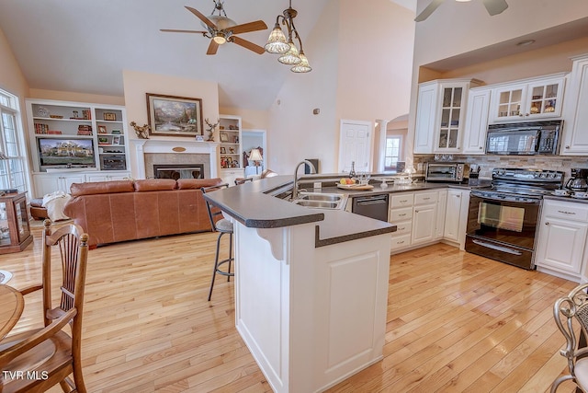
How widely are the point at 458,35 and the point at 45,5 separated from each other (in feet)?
22.2

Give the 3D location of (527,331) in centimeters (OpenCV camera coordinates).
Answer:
(178, 103, 203)

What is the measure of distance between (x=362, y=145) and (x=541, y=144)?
3.73 meters

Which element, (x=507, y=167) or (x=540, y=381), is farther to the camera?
(x=507, y=167)

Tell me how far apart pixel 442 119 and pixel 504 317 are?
9.31 feet

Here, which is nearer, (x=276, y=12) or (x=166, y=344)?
(x=166, y=344)

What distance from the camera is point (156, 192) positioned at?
3904mm

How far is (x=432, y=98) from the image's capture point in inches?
156

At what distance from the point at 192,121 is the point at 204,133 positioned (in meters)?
0.43

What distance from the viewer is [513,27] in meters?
3.07

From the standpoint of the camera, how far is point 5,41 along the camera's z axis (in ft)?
16.5

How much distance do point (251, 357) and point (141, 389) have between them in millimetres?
642

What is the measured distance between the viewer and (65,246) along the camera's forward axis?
137cm

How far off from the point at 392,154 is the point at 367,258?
33.6 feet

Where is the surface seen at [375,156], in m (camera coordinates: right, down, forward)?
(2.28, -1.13, 7.48)

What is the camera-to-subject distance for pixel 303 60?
3250mm

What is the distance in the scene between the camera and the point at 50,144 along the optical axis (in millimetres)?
6266

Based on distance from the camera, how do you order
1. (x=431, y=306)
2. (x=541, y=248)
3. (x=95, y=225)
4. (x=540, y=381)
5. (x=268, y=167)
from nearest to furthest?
(x=540, y=381) → (x=431, y=306) → (x=541, y=248) → (x=95, y=225) → (x=268, y=167)

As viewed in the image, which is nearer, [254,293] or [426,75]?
[254,293]

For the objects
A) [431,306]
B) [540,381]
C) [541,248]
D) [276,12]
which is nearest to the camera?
[540,381]

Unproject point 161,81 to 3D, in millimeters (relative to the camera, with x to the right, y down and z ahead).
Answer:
(-3292, -2848, 6609)

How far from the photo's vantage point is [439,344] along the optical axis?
1888 millimetres

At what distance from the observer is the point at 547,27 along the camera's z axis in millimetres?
2818
